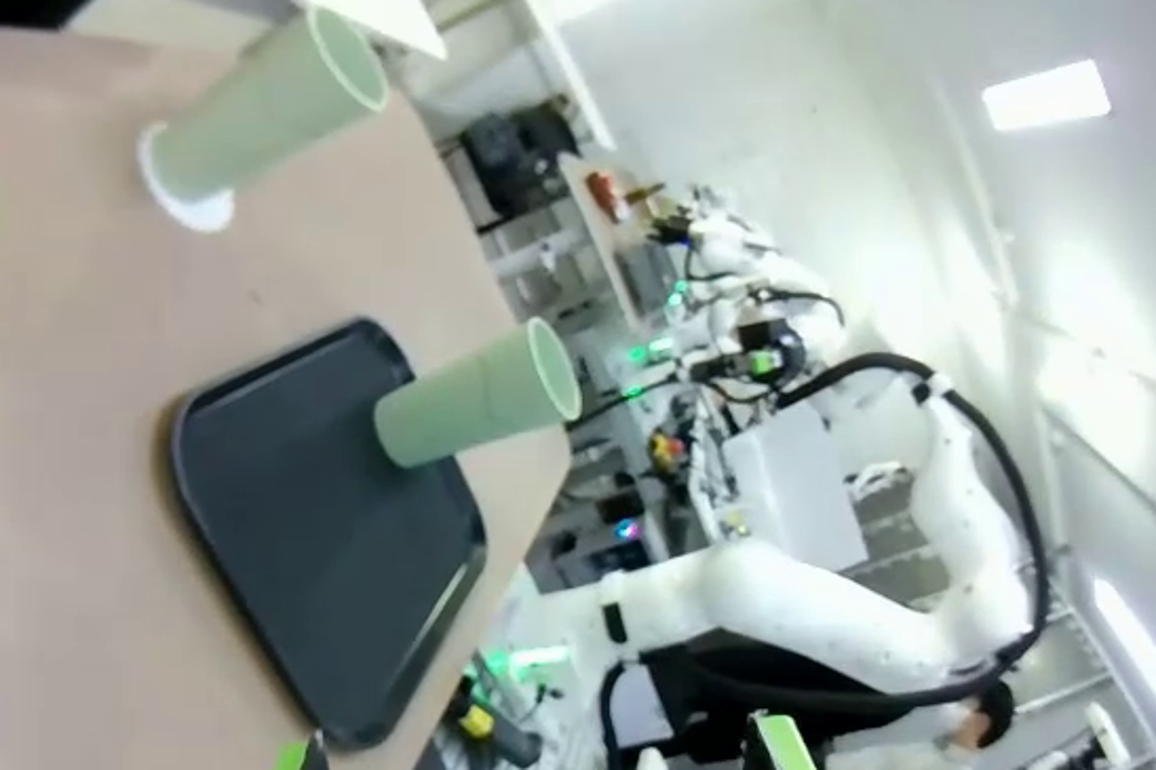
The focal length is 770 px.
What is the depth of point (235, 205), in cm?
56.3
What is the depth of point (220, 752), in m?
0.391
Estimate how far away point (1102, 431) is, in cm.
270.4
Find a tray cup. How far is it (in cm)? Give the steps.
Position in the image: (484, 399)
Edge pixels: (375, 423), (573, 364)
Size in the image = √((573 - 375)² + (423 - 364)²) = 207 px
True size ≈ 17.6 cm
Depth = focal length × true size / size in the image = 770 × 17.6 / 207 = 65.5 cm
